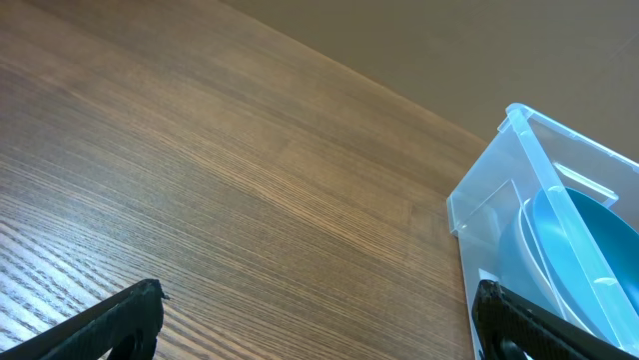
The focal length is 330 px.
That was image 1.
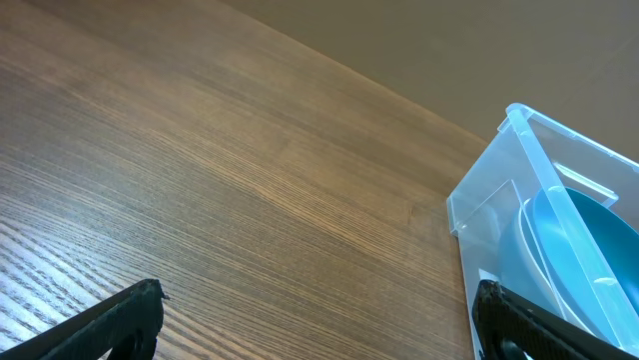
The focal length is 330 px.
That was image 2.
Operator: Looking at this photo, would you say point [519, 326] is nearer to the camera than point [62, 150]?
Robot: yes
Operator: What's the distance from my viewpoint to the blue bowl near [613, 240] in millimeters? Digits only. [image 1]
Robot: 367
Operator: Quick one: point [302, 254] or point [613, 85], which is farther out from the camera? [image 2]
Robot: point [613, 85]
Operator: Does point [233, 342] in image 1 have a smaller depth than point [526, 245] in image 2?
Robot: yes
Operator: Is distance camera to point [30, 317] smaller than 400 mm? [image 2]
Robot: yes
